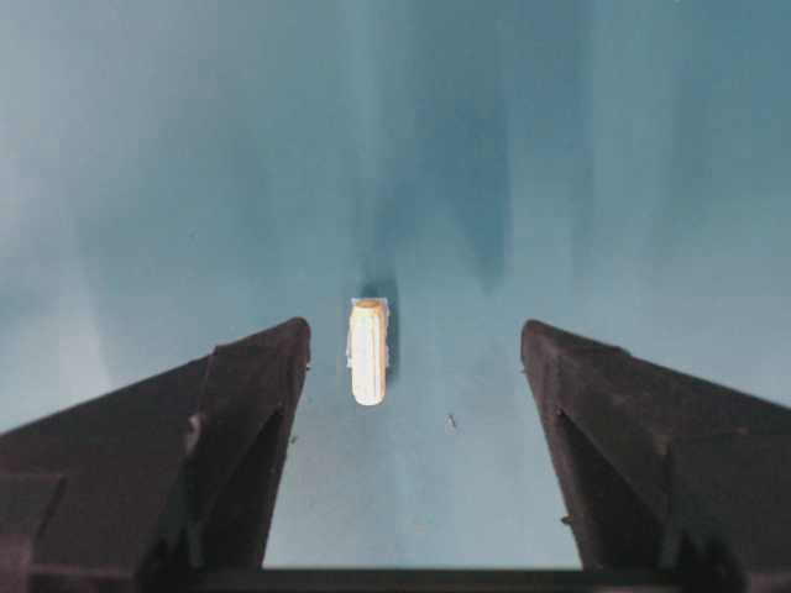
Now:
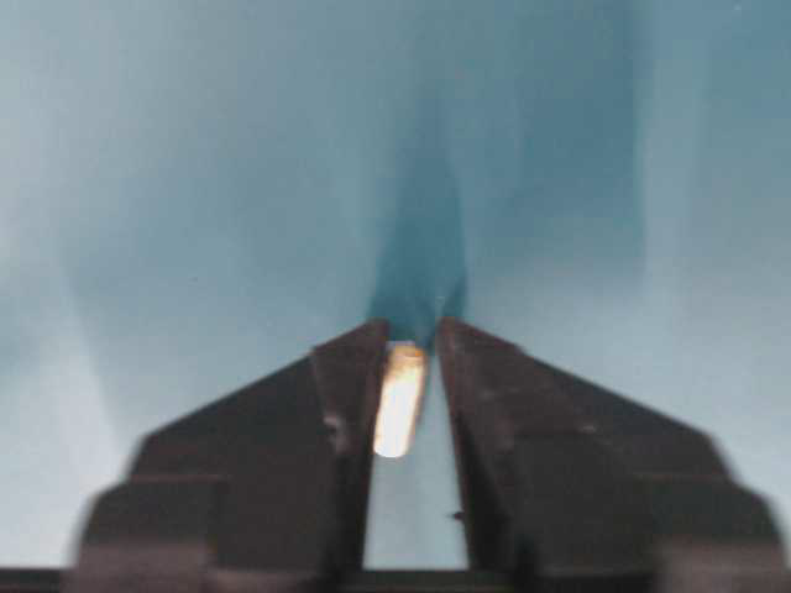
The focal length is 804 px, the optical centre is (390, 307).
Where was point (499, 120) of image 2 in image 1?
[457, 107]
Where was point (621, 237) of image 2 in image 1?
[563, 212]
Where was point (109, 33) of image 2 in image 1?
[121, 25]
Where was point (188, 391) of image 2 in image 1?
[180, 347]
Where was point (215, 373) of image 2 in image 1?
[204, 331]
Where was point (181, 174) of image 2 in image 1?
[179, 149]
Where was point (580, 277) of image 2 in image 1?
[528, 247]
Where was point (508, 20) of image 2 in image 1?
[464, 20]
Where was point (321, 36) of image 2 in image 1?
[305, 31]
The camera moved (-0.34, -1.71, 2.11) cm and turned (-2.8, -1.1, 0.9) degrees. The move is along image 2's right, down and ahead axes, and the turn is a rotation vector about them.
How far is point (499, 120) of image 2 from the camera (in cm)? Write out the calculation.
Same point in image 1: (457, 107)
Lens distortion: small
Without the rotation = (457, 107) rotated by (2.8, 1.1, -0.9) degrees = (470, 63)
Disparity in y = 63 − 120 = -57 px
Pixels from centre = 63 − 307 = -244 px
Depth = (focal length × move down − pixels from centre × move ahead) / disparity = (804 × (-1.71) − (-244) × 2.11) / (-57) = (-1374.84 − (-514.84)) / (-57) = -860 / (-57) = 15.1 cm
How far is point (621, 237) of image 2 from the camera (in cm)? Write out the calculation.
Same point in image 1: (563, 212)
Lens distortion: small
Without the rotation = (563, 212) rotated by (2.8, 1.1, -0.9) degrees = (579, 169)
Disparity in y = 169 − 237 = -68 px
Pixels from centre = 169 − 307 = -138 px
Depth = (focal length × move down − pixels from centre × move ahead) / disparity = (804 × (-1.71) − (-138) × 2.11) / (-68) = (-1374.84 − (-291.18)) / (-68) = -1083.66 / (-68) = 15.9 cm
